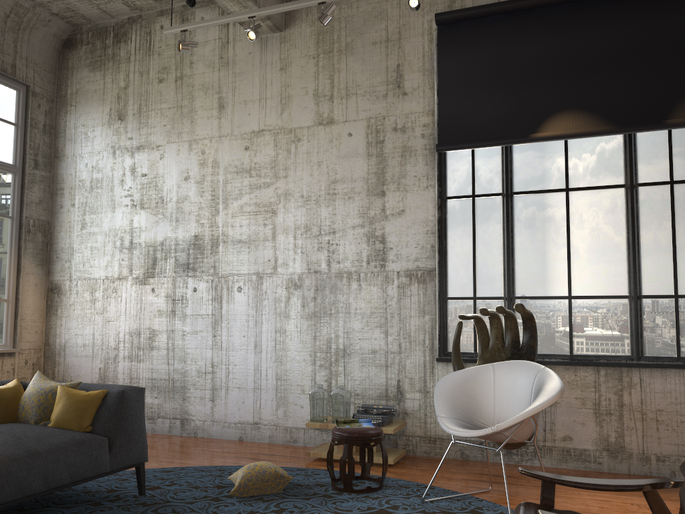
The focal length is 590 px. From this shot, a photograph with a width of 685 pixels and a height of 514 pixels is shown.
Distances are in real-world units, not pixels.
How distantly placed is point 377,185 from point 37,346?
4.89 meters

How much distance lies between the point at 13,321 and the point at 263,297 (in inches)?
130

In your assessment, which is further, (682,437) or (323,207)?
(323,207)

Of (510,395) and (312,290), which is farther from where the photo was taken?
(312,290)

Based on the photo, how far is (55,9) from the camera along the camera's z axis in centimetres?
754

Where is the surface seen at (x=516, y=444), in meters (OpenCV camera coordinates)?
(1.51, 1.46, 5.16)

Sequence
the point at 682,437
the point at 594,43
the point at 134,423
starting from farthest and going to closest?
the point at 594,43, the point at 682,437, the point at 134,423

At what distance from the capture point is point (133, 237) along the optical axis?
7.38 m

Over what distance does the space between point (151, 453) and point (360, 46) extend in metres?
4.81

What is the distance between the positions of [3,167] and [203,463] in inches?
180

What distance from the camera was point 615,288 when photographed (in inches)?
216

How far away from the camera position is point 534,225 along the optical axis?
579cm

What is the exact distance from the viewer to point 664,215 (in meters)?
5.40

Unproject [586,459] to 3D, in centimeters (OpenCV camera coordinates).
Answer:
(221, 166, 537)

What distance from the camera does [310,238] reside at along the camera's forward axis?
6517mm

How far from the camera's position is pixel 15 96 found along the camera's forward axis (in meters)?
7.52

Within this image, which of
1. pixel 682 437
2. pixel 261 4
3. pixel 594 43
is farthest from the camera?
pixel 261 4

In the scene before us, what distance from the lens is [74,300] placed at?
25.0ft

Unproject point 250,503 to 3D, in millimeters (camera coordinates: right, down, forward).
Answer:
(-665, 1643, 4285)

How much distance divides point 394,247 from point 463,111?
1.54 m

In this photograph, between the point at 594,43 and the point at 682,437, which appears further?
the point at 594,43

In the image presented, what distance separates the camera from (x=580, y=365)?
5.40 meters

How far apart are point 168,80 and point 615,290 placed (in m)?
5.67
